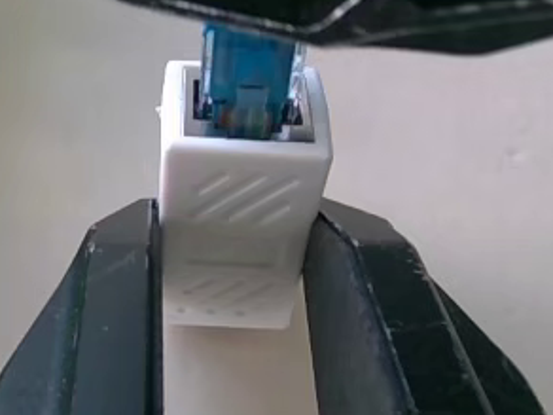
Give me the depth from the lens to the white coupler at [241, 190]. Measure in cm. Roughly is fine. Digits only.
9
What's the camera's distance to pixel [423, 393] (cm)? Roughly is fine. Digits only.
6
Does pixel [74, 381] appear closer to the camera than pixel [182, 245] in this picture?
Yes.
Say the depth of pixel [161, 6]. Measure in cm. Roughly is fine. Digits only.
6
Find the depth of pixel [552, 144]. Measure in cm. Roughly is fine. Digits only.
14
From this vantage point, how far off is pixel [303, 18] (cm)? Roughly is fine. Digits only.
6
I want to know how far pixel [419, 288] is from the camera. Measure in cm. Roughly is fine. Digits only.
8
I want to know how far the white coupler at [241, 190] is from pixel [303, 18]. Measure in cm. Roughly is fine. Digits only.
3
